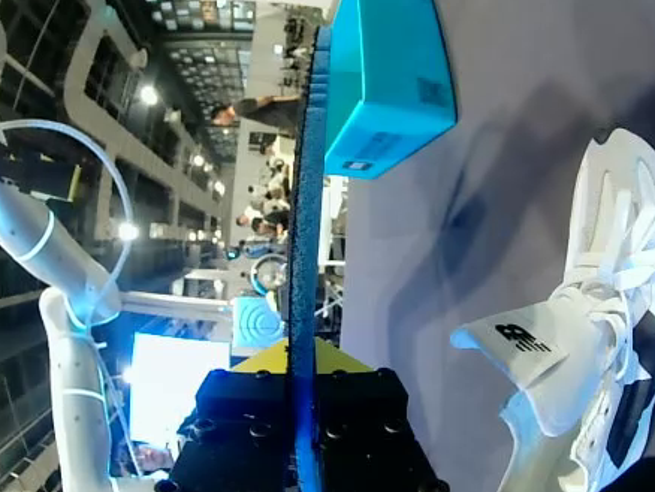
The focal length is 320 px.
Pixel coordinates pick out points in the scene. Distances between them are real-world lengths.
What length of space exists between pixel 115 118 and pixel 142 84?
4.196ft

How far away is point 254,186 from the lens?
7119 mm

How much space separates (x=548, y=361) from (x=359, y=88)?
745mm

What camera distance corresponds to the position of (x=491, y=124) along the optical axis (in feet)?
1.047

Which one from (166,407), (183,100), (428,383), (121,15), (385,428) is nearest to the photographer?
(385,428)

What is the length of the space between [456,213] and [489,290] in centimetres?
12.2

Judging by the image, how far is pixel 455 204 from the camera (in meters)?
0.405

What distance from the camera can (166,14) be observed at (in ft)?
17.428

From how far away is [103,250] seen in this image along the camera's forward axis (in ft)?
18.962

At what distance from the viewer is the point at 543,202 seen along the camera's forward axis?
0.820ft

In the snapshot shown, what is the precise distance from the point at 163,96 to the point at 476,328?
8995mm

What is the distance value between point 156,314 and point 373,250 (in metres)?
7.012

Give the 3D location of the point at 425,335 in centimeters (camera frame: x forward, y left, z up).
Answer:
(46.8, -15.6, -14.3)

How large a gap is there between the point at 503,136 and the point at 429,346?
12.41 inches

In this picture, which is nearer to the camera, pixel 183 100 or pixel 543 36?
pixel 543 36

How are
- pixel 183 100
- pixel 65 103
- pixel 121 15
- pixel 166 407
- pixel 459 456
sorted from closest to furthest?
pixel 459 456 → pixel 166 407 → pixel 65 103 → pixel 121 15 → pixel 183 100

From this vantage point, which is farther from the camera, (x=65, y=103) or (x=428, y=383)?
(x=65, y=103)

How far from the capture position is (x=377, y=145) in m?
0.504

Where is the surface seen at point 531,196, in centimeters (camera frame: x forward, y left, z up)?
(26.6, -20.7, 4.5)

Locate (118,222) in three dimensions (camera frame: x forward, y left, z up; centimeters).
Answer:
(611.7, 480.7, 48.4)

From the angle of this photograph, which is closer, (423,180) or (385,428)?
(385,428)

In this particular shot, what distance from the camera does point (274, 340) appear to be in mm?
3161

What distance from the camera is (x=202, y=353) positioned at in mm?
1761
